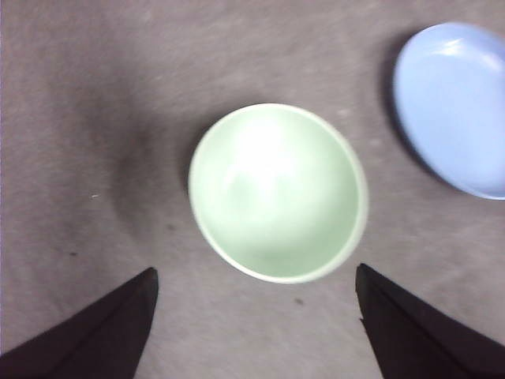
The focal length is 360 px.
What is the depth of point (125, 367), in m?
0.10
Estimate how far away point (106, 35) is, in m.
0.32
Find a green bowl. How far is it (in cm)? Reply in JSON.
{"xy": [278, 192], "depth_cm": 31.4}
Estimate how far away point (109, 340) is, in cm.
9.0
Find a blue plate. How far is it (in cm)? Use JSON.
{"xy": [458, 106], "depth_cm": 39.6}
